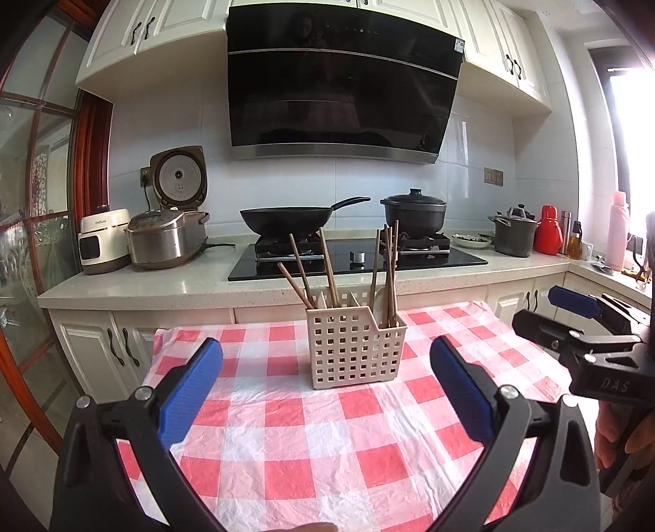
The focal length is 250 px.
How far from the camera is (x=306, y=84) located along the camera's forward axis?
0.75m

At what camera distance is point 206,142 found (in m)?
0.95

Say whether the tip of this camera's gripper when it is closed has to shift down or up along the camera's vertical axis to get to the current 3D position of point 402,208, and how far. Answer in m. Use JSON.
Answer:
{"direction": "up", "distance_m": 0.244}

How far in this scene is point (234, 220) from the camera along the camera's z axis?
1075mm

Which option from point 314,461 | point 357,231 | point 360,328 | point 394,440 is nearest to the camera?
point 314,461

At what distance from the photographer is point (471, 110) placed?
1091mm

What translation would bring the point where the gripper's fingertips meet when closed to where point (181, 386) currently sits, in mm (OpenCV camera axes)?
(-55, 9, -54)

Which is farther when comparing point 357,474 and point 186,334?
point 186,334

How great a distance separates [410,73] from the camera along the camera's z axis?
73.2 cm

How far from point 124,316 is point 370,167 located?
44.85 inches

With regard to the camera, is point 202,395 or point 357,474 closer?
point 202,395

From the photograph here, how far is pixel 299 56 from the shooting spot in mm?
655

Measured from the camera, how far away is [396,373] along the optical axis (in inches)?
15.33

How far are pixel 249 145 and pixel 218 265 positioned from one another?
0.51m

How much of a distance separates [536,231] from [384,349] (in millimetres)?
1165

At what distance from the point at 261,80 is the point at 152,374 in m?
0.95

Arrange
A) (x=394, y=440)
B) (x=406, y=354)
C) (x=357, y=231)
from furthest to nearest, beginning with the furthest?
(x=357, y=231) > (x=406, y=354) > (x=394, y=440)

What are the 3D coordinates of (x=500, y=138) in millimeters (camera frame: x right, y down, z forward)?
(1098, -829, 1162)

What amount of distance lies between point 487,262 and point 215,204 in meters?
1.13

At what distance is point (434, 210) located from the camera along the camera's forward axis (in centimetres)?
79.6

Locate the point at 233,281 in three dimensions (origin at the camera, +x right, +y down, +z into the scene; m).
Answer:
(-0.234, 0.030, 0.609)

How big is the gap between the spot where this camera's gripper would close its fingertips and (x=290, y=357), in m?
0.37

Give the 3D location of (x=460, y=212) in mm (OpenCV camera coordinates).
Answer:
(753, -322, 1260)

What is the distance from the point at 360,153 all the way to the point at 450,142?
22.87 inches

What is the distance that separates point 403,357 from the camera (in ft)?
1.49

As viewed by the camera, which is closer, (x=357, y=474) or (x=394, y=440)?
(x=357, y=474)

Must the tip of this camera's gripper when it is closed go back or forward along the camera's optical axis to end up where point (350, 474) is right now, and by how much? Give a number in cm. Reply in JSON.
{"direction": "forward", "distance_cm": 9.5}
